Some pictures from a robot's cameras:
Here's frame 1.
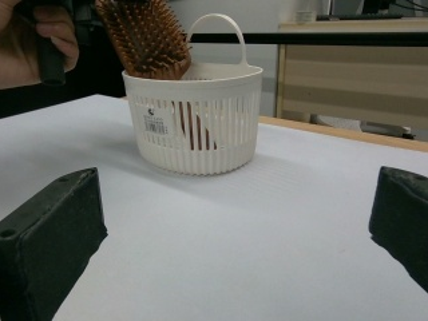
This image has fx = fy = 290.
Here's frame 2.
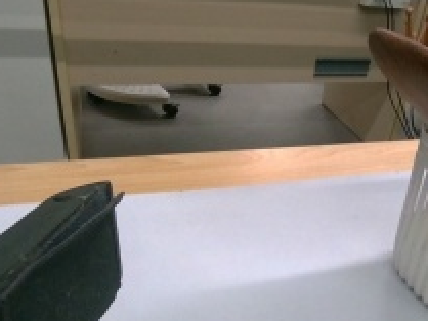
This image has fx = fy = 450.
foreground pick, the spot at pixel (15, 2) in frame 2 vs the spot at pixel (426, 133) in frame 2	The spot at pixel (426, 133) in frame 2.
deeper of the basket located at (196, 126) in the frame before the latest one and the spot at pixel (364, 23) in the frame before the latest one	The spot at pixel (364, 23) in the frame before the latest one.
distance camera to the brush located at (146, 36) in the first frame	12.7 in.
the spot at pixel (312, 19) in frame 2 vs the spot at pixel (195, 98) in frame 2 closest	The spot at pixel (312, 19) in frame 2.
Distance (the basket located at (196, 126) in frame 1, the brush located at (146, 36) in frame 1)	5.0 in.
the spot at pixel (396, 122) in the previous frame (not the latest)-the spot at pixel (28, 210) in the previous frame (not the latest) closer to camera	The spot at pixel (28, 210) in the previous frame (not the latest).
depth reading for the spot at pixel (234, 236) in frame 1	8.9 in.
